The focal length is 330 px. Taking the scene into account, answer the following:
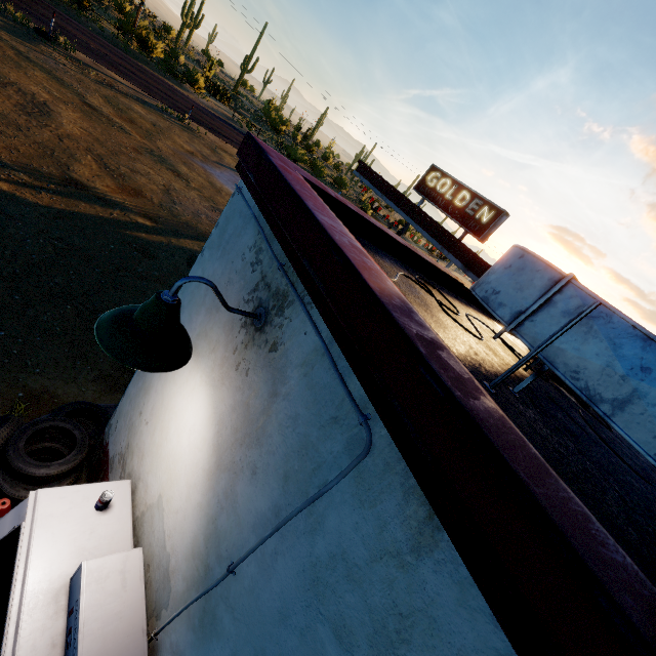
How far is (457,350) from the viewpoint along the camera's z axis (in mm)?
2094

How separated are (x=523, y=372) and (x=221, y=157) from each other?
20.9 m

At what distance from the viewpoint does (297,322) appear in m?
1.64

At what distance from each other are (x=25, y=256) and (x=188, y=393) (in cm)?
608

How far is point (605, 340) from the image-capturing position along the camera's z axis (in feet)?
5.13

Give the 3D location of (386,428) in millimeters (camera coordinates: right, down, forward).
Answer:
(197, 338, 1098)

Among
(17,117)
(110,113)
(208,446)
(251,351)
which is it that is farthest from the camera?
(110,113)

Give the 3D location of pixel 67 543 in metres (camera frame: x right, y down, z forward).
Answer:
(-1.83, 1.51, 2.30)

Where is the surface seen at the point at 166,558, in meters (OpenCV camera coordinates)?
(-1.05, 1.49, 2.13)

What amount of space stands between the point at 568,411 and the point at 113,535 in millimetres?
3954

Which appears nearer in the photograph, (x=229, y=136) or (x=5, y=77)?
(x=5, y=77)

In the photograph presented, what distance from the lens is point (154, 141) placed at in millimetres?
14500

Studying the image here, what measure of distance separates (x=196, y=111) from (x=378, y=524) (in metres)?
29.9

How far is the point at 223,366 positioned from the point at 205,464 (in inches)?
23.9

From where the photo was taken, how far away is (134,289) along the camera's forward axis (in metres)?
7.09

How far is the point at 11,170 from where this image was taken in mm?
7555

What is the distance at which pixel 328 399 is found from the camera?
1.39m

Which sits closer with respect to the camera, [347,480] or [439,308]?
[347,480]

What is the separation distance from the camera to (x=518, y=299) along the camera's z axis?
1.88m

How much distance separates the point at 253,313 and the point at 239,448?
29.5 inches

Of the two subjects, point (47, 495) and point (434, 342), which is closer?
point (434, 342)

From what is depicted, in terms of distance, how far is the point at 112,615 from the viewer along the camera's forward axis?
1.97 meters

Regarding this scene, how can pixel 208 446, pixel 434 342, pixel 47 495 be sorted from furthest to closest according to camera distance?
pixel 47 495, pixel 208 446, pixel 434 342
